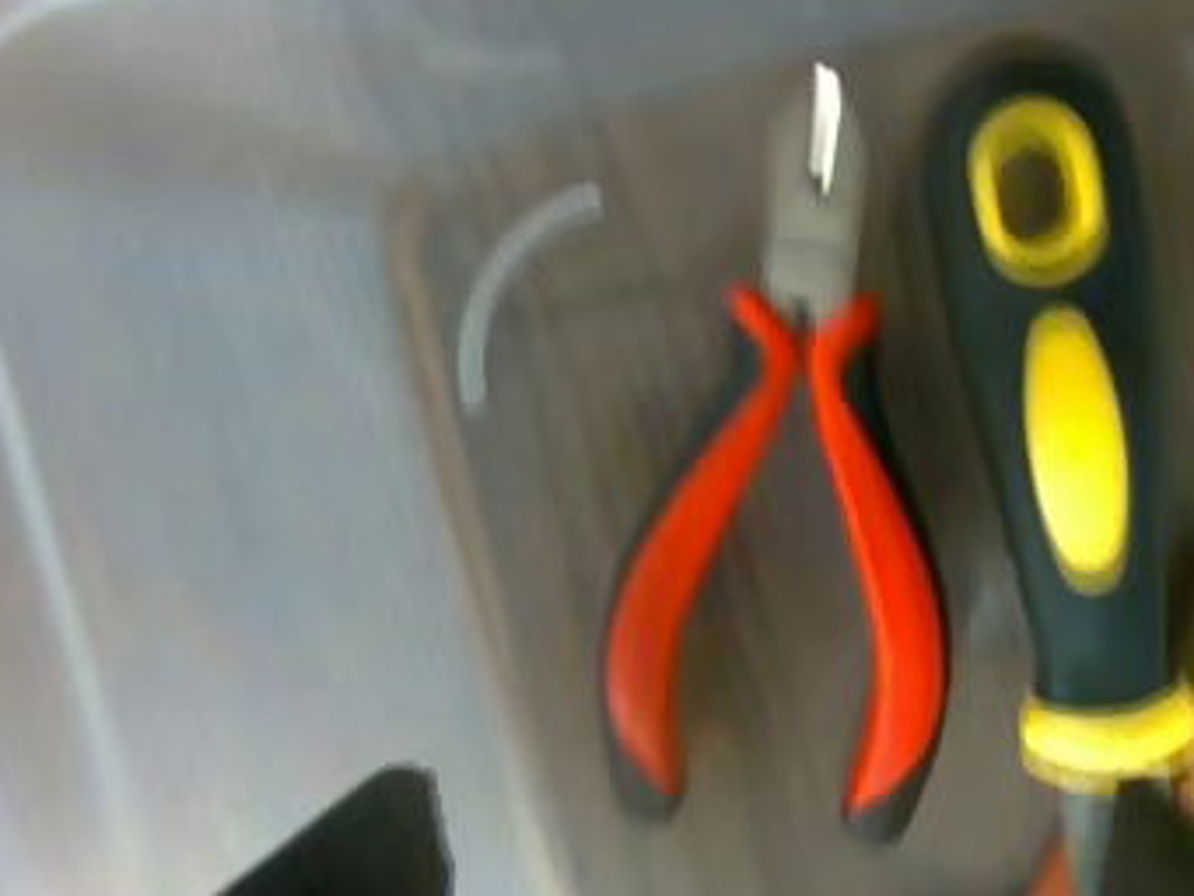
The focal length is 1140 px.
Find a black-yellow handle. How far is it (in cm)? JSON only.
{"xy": [1031, 159], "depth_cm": 14.7}
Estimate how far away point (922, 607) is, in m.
0.171
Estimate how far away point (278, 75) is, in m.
0.176
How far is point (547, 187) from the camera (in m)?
0.178
